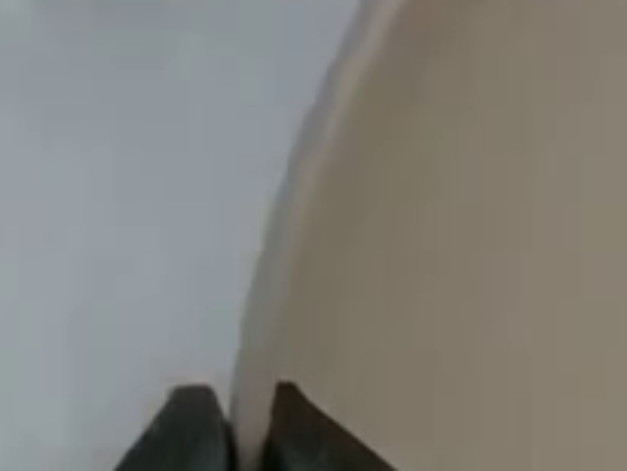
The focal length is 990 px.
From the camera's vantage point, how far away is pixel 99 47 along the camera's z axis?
0.296 metres

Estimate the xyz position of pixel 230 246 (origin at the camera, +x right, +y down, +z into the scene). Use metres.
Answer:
(-0.025, 0.003, 0.294)

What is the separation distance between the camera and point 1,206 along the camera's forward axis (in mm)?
276

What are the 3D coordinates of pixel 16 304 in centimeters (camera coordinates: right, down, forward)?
(-8.4, 1.9, 27.1)

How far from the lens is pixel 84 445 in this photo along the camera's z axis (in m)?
0.267

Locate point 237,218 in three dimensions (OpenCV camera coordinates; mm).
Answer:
(-24, -5, 297)

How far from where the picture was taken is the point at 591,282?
0.155 metres

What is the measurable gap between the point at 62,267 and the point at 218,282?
4.6 cm

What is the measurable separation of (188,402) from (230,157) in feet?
0.678

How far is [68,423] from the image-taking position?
0.877 feet

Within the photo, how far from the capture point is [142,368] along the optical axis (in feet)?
0.910

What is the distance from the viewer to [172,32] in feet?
0.998

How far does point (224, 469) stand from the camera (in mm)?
83

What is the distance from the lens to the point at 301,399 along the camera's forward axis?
0.327 ft

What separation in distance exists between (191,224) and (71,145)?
42 mm
